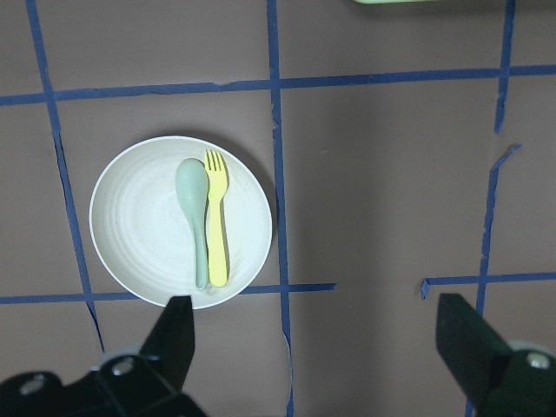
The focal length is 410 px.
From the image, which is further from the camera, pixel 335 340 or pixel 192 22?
pixel 335 340

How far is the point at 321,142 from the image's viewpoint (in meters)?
0.445

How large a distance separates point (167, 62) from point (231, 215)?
0.177 metres

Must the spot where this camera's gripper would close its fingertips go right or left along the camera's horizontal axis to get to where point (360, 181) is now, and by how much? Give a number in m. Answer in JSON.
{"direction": "right", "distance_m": 0.074}

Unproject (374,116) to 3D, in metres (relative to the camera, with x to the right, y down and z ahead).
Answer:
(0.097, -0.097, 0.437)

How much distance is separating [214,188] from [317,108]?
0.142 m

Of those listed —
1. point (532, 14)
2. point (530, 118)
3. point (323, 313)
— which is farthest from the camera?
point (323, 313)

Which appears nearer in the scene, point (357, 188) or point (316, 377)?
point (357, 188)

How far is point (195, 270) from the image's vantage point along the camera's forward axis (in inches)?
18.81

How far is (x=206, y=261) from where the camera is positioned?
47.0 centimetres

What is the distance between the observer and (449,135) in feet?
1.452

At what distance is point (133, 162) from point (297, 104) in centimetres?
18.8

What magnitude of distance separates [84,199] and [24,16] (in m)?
0.196

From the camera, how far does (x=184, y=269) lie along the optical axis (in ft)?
1.598

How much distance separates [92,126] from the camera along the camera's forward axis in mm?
441

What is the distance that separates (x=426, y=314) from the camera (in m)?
0.503

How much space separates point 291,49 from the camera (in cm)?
41.8

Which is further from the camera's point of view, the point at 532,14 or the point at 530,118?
the point at 530,118

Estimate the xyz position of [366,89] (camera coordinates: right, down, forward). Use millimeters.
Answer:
(86, -125, 429)

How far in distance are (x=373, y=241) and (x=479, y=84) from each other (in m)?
0.203

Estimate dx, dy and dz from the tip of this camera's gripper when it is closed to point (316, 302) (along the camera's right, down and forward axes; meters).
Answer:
(0.027, 0.079, 0.341)

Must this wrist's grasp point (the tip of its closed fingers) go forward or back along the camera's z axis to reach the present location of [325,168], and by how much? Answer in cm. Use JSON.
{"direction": "forward", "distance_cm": 29.4}

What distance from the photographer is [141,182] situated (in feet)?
1.500

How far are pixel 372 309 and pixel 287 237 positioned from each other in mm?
141

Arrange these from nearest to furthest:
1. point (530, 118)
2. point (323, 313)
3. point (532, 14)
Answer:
point (532, 14) < point (530, 118) < point (323, 313)

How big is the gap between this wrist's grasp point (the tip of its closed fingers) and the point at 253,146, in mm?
311

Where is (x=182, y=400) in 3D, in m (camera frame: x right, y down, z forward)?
(-0.020, 0.038, 0.080)
